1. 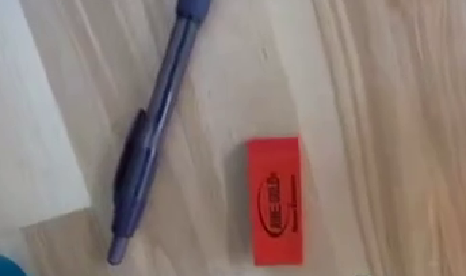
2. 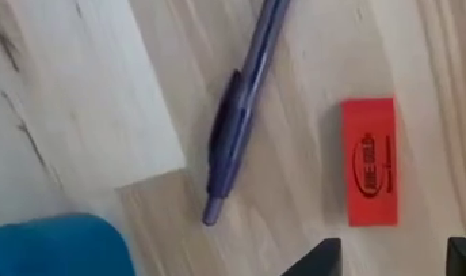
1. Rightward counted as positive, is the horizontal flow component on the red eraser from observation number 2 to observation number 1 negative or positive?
Negative.
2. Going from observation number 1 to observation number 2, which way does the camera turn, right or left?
Left.
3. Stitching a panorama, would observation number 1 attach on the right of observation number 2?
Yes.
